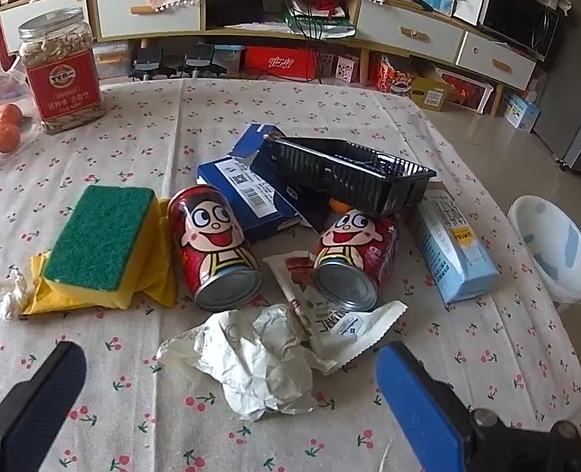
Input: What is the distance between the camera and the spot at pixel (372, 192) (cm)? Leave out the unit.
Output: 24.2
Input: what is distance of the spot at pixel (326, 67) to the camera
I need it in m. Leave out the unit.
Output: 1.313
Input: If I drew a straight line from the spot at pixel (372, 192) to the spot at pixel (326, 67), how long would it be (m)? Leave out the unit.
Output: 1.263
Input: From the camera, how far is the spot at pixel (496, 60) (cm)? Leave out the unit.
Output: 121.0
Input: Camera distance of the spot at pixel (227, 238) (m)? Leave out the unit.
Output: 0.229
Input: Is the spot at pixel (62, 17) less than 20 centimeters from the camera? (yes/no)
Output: No.
